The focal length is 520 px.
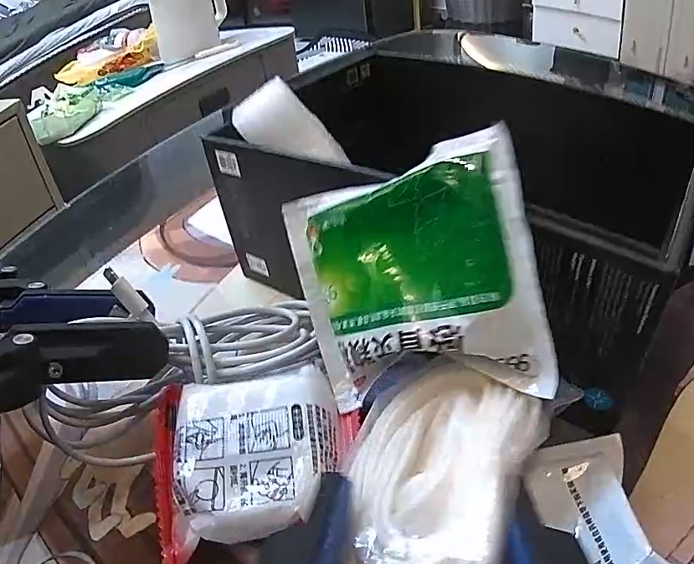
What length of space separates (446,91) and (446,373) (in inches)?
6.68

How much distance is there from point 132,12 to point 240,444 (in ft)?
6.51

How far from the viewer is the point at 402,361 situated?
0.14 m

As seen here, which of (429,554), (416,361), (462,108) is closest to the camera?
(429,554)

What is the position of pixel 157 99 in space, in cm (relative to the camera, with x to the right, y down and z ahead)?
(-36.5, -35.5, 89.2)

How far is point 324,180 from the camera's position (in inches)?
6.62

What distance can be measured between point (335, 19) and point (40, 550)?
250.0 cm

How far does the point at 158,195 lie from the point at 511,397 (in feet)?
0.98

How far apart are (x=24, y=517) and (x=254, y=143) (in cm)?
17.0

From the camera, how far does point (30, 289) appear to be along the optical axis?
6.53 inches

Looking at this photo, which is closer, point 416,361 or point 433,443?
point 433,443

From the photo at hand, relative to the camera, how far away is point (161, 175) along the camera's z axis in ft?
1.22

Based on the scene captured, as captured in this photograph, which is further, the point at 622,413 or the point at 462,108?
the point at 462,108

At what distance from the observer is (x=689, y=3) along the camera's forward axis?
4.093 ft

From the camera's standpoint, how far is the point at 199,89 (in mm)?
958

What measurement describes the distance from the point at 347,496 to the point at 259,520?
0.121 feet

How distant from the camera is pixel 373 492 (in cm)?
10.5

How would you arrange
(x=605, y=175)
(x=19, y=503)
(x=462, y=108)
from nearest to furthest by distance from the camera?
(x=19, y=503)
(x=605, y=175)
(x=462, y=108)

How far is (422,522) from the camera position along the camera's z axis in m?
0.10

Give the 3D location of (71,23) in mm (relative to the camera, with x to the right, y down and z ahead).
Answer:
(-1074, -1020, 1580)

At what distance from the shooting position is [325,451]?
139mm

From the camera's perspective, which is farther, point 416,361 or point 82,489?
point 82,489

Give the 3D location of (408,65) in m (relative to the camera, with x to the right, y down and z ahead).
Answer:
(0.028, -0.114, 0.251)
